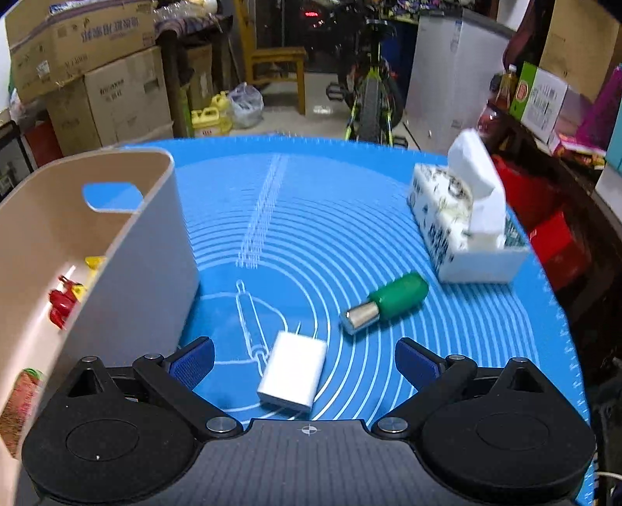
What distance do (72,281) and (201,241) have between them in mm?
158

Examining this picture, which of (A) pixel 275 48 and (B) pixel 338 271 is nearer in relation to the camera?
(B) pixel 338 271

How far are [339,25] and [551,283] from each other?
2.91 meters

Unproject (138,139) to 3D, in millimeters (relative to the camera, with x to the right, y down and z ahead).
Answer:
(-604, -477, 818)

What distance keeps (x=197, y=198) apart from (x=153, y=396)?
0.30 meters

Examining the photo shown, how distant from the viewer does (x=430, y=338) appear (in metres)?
0.22

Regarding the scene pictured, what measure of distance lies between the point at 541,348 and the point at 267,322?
25.9 centimetres

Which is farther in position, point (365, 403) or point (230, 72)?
point (230, 72)

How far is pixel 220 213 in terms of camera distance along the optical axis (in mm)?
310

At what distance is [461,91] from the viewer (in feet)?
3.18

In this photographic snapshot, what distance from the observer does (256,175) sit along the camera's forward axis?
36.1 centimetres

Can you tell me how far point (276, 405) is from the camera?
18.3cm

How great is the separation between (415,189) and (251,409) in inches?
10.81

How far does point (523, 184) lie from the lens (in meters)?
0.72

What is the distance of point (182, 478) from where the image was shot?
3.9 cm

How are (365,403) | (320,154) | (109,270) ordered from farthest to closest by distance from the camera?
(320,154) → (365,403) → (109,270)

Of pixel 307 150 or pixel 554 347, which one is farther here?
pixel 307 150

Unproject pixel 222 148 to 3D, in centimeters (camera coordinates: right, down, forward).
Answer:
(-13.7, -20.0, 41.7)

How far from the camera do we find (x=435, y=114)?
46.68 inches

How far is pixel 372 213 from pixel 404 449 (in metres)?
0.29

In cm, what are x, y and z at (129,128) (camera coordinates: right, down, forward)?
(-60.8, -49.0, 75.1)

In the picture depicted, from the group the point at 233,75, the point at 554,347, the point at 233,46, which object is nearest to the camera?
the point at 554,347

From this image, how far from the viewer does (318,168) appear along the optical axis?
1.232 ft
